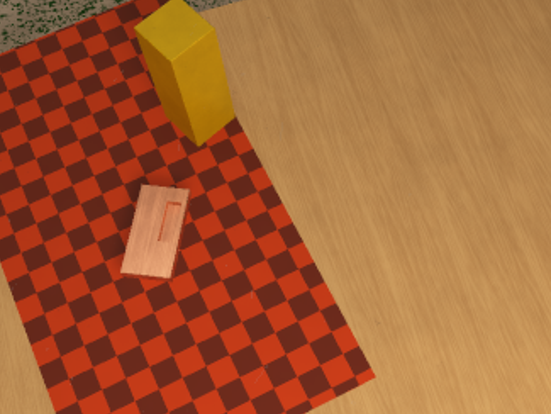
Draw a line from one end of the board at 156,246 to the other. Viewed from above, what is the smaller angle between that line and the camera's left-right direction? Approx. 81°
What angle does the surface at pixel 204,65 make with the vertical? Approx. 0°
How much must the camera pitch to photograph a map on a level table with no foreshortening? Approx. 26°
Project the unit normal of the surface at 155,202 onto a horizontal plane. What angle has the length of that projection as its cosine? Approx. 89°
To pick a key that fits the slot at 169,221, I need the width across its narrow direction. Approx. 15 millimetres
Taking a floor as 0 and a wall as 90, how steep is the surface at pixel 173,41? Approx. 0°
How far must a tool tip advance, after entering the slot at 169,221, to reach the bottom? Approx. 8 millimetres
